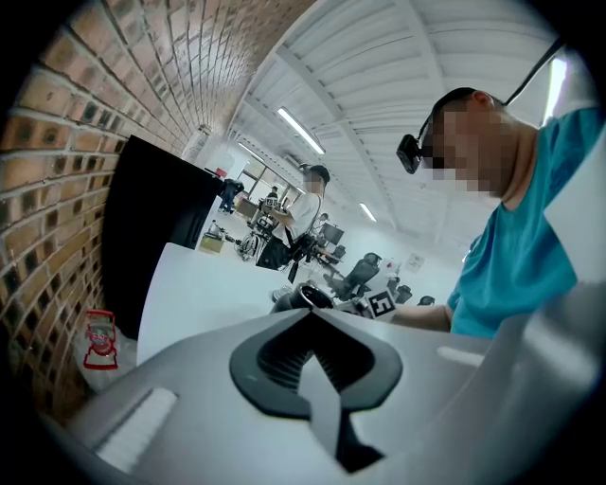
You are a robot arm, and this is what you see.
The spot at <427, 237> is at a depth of 151.6 inches.
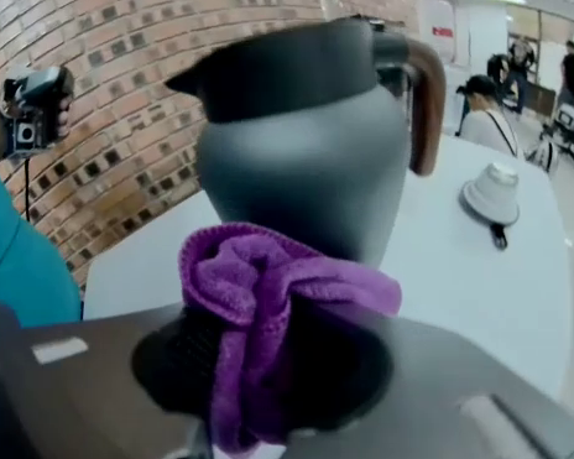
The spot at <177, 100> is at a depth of 17.9 inches.
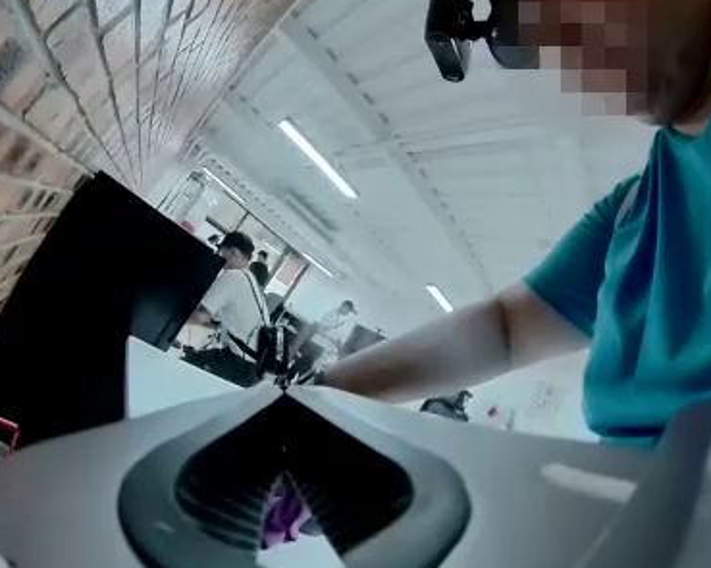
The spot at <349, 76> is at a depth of 83.8 inches.
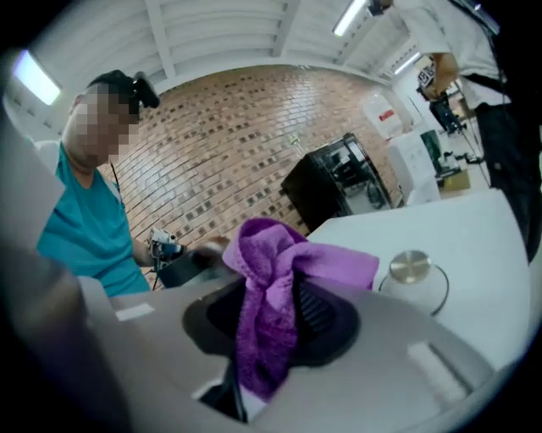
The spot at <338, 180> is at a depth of 19.5 inches.
